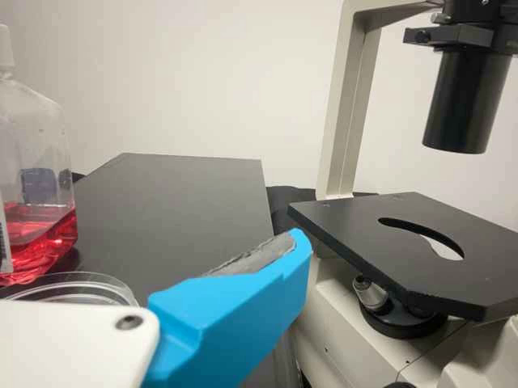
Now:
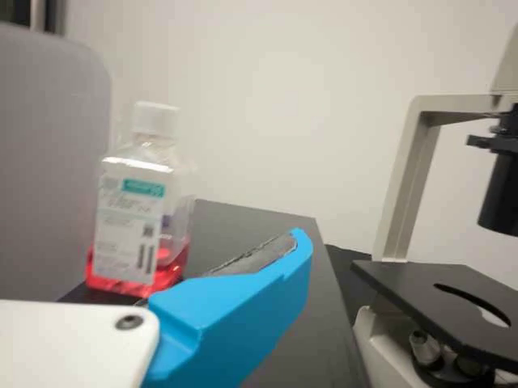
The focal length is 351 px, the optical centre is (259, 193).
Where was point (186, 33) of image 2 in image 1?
out of view
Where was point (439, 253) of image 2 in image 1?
[396, 181]
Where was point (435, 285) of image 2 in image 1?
[380, 220]
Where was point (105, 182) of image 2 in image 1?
out of view
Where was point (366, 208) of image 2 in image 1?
[321, 144]
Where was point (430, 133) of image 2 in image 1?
[368, 40]
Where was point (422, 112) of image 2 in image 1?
[356, 13]
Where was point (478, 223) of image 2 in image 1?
[424, 144]
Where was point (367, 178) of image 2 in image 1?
[319, 111]
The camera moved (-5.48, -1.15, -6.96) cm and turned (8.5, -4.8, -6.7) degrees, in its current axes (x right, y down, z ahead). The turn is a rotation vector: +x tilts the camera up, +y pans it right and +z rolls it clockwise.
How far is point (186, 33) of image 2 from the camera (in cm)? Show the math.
Same point in image 1: out of view, so can't triangulate
Depth ≈ 101.4 cm
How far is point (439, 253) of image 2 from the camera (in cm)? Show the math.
Same point in image 1: (396, 181)
Lens distortion: small
Corrected for the turn = (396, 181) rotated by (-8.5, 4.8, 6.7) degrees = (430, 252)
Disparity in x = 430 - 439 = -9 px, too small to triangulate
Depth ≈ 106.5 cm
